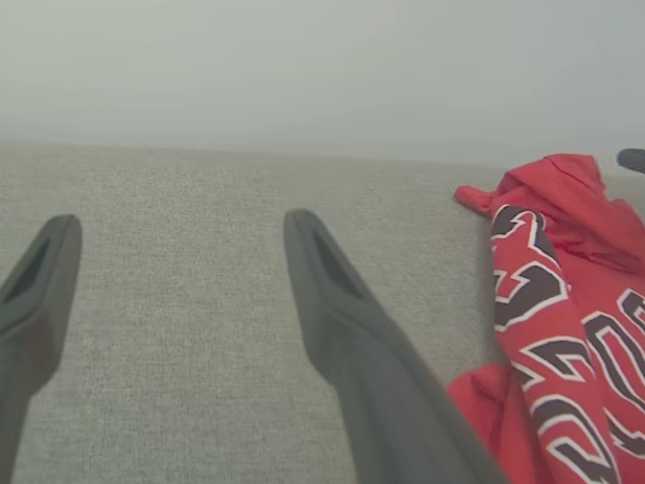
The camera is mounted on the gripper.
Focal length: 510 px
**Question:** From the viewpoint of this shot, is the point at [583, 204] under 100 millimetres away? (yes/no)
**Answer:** No.

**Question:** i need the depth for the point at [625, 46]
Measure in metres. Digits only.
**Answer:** 0.639

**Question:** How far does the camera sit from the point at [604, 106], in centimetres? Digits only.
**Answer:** 68.4

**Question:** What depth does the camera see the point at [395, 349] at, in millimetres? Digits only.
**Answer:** 77

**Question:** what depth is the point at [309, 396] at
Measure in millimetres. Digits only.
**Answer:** 224

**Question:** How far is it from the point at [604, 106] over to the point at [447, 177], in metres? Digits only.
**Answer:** 0.358

